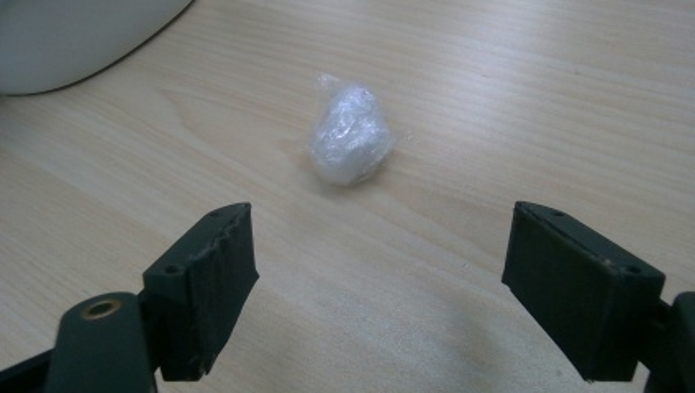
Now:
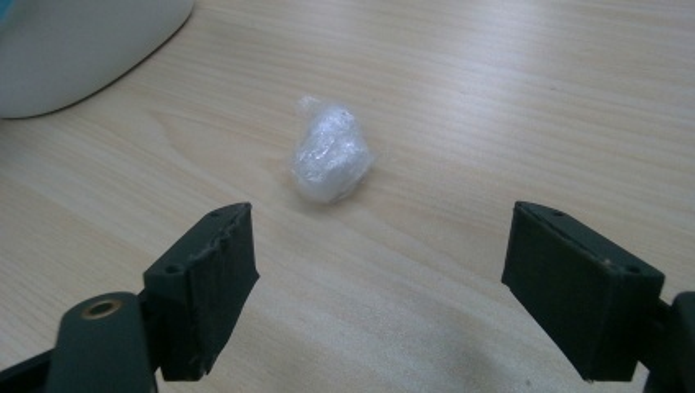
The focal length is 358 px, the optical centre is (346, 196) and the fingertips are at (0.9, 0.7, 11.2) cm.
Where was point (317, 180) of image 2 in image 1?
[337, 161]
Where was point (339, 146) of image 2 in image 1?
[360, 126]
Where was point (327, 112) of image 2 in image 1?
[346, 90]
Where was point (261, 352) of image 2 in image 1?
[280, 337]
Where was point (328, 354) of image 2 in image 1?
[349, 341]
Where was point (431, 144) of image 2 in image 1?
[453, 127]
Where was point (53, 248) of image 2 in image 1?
[61, 226]
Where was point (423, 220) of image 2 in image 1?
[446, 204]
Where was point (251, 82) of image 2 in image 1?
[264, 61]
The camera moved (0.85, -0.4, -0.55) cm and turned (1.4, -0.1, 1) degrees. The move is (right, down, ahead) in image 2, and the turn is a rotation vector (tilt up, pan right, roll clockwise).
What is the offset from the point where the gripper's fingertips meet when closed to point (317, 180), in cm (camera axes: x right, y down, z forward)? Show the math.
Same point in image 1: (337, 161)
Lens distortion: small
Without the rotation = (337, 161) rotated by (-1.4, 0.1, -1) degrees = (337, 170)
Shift in x = 337 − 317 = 20 px
Pixels from centre = 337 − 346 = -9 px
Depth = (focal length × move right − pixels from centre × move ahead) / shift = (358 × 0.85 − (-9) × (-0.55)) / 20 = (304.3 − 4.95) / 20 = 299.35 / 20 = 15.0 cm
Right of the camera = (x − centre x) × depth / focal length = (317 − 346) × 15.0 / 358 = -1.2 cm
Down from the camera = (y − centre y) × depth / focal length = (180 − 196) × 15.0 / 358 = -0.7 cm
Offset = (right, down, depth) − fingertips = (-1.2, -0.7, 15.0) − (0.9, 0.7, 11.2) = (-2.1, -1.4, 3.8) cm
Between the fingers? no
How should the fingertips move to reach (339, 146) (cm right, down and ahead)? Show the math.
Same point in image 1: (360, 126)
Lens distortion: small
Without the rotation = (360, 126) rotated by (-1.4, 0.1, -1) degrees = (359, 135)
Shift in x = 359 − 339 = 20 px
Pixels from centre = 359 − 346 = 13 px
Depth = (focal length × move right − pixels from centre × move ahead) / shift = (358 × 0.85 − 13 × (-0.55)) / 20 = (304.3 − (-7.15)) / 20 = 311.45 / 20 = 15.6 cm
Right of the camera = (x − centre x) × depth / focal length = (339 − 346) × 15.6 / 358 = -0.3 cm
Down from the camera = (y − centre y) × depth / focal length = (146 − 196) × 15.6 / 358 = -2.2 cm
Offset = (right, down, depth) − fingertips = (-0.3, -2.2, 15.6) − (0.9, 0.7, 11.2) = (-1.2, -2.9, 4.4) cm
Between the fingers? no
